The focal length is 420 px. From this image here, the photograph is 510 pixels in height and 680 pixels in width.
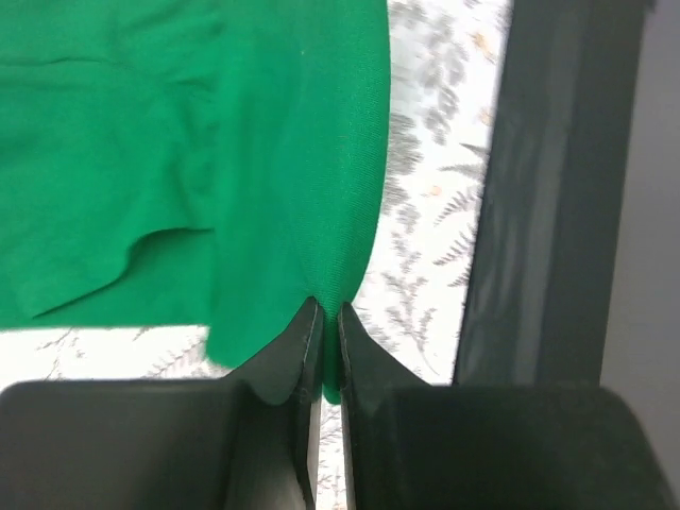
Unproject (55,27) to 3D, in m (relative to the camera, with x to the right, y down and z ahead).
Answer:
(-0.186, -0.157, 0.278)

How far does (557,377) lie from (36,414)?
366mm

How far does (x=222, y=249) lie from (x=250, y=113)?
0.311 ft

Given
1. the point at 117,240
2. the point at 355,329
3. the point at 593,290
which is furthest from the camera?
the point at 593,290

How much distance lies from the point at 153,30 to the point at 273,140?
0.114 m

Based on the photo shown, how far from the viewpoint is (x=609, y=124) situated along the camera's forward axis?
0.343m

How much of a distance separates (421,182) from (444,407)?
298 mm

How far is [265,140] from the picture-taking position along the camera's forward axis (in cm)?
28.4

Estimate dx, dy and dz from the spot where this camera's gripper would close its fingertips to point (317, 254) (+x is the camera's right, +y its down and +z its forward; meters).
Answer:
(-0.004, -0.020, 0.001)

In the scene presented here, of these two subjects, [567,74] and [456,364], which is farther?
[567,74]

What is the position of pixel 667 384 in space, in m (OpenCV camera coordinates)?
(0.280, 0.104, 0.342)

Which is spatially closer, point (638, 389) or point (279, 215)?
point (279, 215)

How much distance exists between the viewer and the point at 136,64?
281mm

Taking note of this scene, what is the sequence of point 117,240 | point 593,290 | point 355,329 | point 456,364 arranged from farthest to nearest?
point 593,290, point 456,364, point 117,240, point 355,329

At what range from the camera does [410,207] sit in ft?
1.029

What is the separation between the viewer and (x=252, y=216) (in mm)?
280

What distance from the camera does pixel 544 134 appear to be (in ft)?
1.093

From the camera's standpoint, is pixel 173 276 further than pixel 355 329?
Yes

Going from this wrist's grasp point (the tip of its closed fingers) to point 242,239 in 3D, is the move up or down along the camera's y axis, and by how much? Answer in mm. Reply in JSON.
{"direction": "up", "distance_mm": 31}

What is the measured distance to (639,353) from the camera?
13.35 inches

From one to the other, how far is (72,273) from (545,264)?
34.5 centimetres

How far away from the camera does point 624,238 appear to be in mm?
341

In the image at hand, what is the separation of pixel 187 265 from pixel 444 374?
0.203 metres

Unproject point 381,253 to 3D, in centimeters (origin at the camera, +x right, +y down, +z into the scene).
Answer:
(3.7, -0.4, 30.9)

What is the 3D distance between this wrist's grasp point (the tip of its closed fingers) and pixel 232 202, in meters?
0.155

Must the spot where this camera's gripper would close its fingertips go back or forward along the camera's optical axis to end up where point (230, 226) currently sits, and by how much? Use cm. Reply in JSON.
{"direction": "forward", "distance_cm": 13.0}

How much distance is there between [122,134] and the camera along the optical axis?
0.908 feet
